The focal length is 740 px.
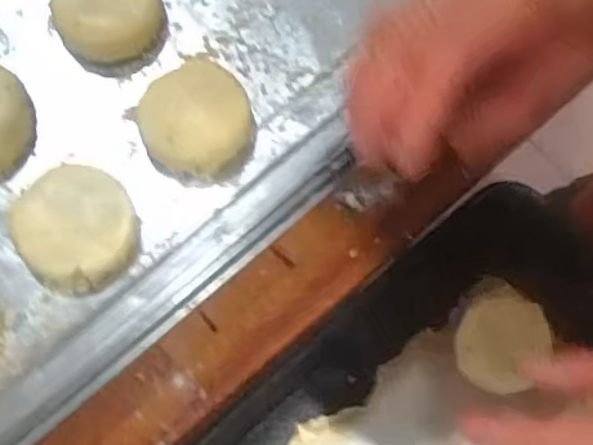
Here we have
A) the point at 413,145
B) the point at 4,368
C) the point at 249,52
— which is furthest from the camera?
the point at 249,52

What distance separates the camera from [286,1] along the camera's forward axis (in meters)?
0.430

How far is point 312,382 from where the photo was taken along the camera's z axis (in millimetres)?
470

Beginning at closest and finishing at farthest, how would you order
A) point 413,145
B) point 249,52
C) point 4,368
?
point 413,145 → point 4,368 → point 249,52

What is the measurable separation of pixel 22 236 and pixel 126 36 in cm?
12.6

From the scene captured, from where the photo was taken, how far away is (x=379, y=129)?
29.0 centimetres

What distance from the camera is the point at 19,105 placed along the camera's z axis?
1.249 ft

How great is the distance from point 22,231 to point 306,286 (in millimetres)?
163

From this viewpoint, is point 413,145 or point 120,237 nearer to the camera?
point 413,145

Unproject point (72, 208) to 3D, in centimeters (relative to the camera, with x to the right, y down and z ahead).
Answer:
(-11.2, -0.7, 36.5)

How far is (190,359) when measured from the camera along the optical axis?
417 millimetres

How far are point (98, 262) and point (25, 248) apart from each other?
3.7cm

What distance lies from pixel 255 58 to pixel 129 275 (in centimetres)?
14.2

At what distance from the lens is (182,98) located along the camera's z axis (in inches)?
15.22

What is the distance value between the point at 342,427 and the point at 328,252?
0.378 feet

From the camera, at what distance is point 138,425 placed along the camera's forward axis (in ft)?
1.326

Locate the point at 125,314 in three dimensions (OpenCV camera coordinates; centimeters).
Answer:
(-7.6, 4.1, 32.7)

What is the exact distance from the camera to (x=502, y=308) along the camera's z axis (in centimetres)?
47.1

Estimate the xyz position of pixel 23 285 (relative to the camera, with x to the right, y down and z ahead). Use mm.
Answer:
(-138, 32, 369)

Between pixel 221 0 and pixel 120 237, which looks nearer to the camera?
pixel 120 237

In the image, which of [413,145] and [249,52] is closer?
[413,145]

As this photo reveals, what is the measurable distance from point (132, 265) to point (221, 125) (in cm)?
8.4

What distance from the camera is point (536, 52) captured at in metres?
0.294
